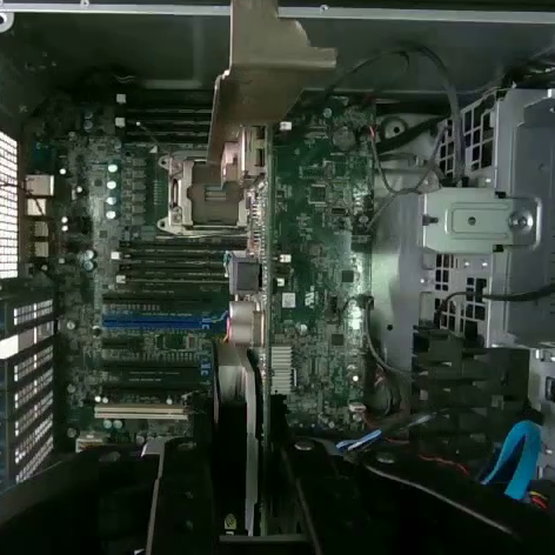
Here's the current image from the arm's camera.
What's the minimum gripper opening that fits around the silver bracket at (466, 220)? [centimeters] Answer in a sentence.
The silver bracket at (466, 220) is roughly 4.8 cm across.
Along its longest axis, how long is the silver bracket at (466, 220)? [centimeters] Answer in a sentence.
From one end to the other, the silver bracket at (466, 220) is roughly 8.9 cm.
